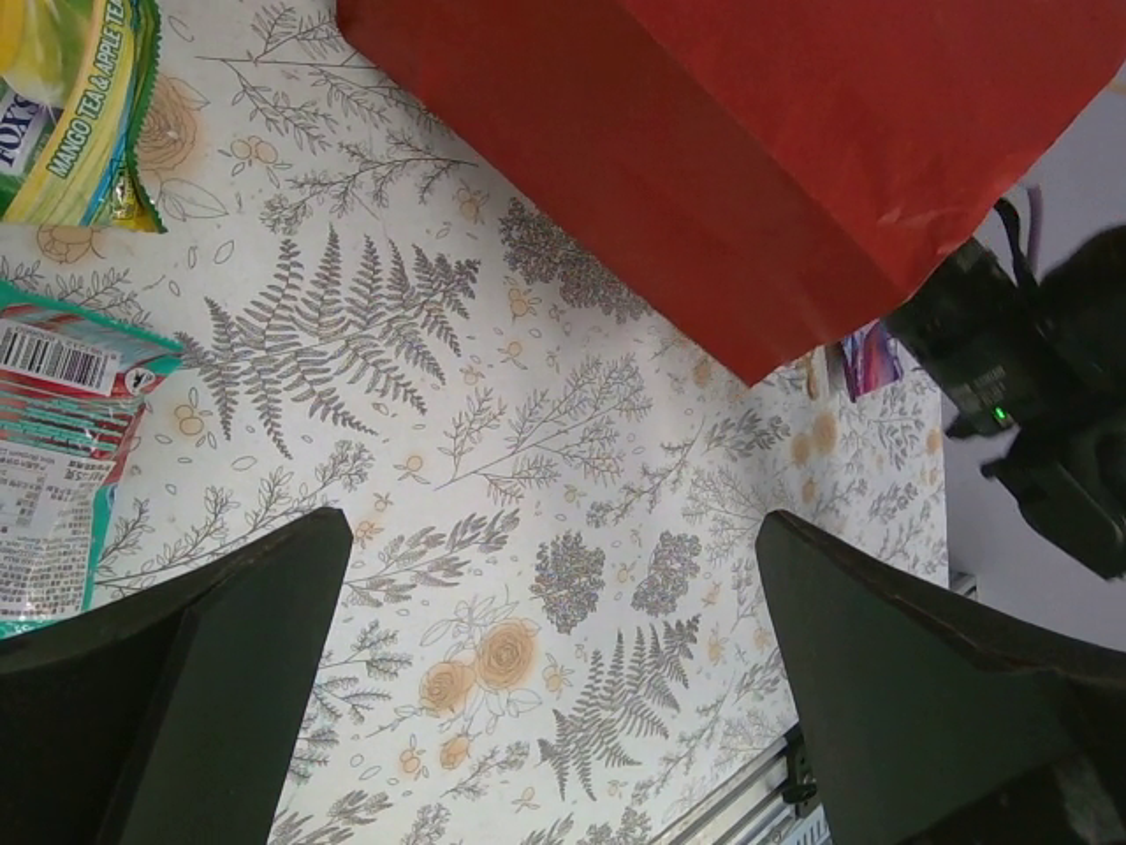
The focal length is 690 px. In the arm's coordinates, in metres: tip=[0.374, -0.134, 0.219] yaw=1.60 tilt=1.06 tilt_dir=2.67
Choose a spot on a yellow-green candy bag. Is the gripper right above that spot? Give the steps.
Yellow-green candy bag: pixel (76, 57)
Going straight down, the gripper lands at: (260, 471)
Offset right in the image ≈ -0.071 m
Offset up in the image ≈ 0.147 m
Image right, in the arm's axes = (cos(yaw), sin(yaw)) = (cos(1.60), sin(1.60)) = (-0.029, 1.000)
Image up, in the arm's axes = (-sin(yaw), cos(yaw)) = (-1.000, -0.029)
Move = offset right × image right + offset up × image up = -0.071 × (-0.029, 1.000) + 0.147 × (-1.000, -0.029) = (-0.145, -0.075) m
Goal = tip + move = (0.374, -0.134) + (-0.145, -0.075) = (0.229, -0.209) m
Length of the move = √((-0.145)² + (-0.075)²) = 0.163 m
Lined up (within 0.02 m)? 0.163 ≥ 0.02, so no
